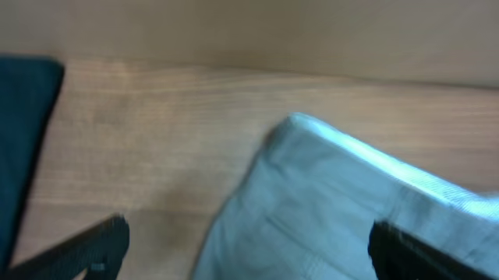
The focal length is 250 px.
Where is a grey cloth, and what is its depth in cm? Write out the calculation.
Location: (324, 186)
Endpoints: (231, 196), (480, 196)
Size in pixels = 480 - 231 = 249 px
True size ≈ 26.4 cm
Distance = focal length * true size / size in pixels = 250 * 26.4 / 249 = 26.5 cm
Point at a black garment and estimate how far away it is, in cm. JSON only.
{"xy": [30, 75], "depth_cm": 26.7}
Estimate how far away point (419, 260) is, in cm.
6.8
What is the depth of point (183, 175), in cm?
26.2
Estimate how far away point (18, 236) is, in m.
0.24
